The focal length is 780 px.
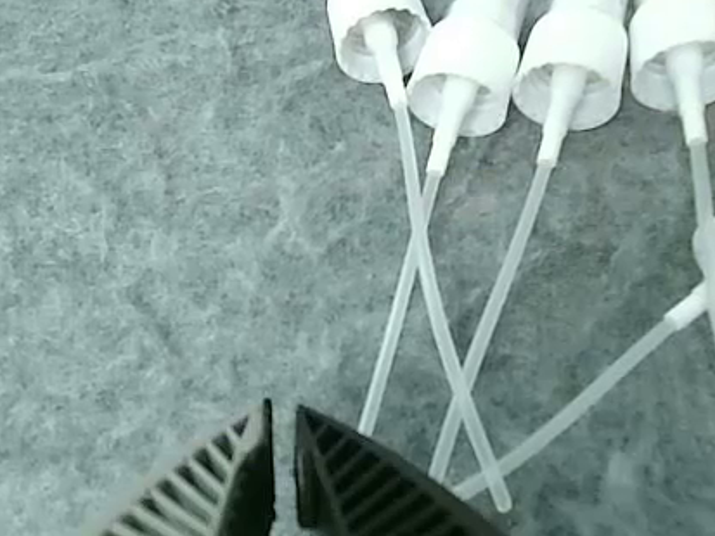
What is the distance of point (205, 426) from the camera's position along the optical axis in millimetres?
155

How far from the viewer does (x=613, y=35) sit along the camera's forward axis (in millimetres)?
167

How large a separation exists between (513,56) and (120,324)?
103mm

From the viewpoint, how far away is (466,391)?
154mm

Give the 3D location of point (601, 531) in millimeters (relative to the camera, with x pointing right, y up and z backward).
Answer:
(45, -49, -143)

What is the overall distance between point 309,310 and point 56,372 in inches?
2.14

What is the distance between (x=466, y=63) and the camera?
170 millimetres

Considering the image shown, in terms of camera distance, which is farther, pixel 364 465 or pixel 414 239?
pixel 414 239

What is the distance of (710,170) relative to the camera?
167 mm

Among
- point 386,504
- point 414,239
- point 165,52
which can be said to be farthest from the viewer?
point 165,52

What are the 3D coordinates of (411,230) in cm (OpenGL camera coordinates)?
(1.2, 0.8, -16.9)

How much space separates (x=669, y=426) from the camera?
149mm

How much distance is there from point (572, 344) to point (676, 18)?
71 millimetres

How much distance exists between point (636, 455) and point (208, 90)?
124mm

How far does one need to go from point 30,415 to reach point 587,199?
4.91 inches

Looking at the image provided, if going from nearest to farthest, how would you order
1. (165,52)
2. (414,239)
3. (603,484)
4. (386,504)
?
1. (386,504)
2. (603,484)
3. (414,239)
4. (165,52)

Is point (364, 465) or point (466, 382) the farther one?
point (466, 382)

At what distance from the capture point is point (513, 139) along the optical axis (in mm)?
175

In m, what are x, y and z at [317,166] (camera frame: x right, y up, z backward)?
(-0.009, 0.023, -0.177)

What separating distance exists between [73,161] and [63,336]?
0.142ft

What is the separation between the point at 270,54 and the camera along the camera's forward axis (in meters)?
0.19

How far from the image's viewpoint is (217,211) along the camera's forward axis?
174 mm

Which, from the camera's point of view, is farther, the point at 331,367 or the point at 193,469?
the point at 331,367
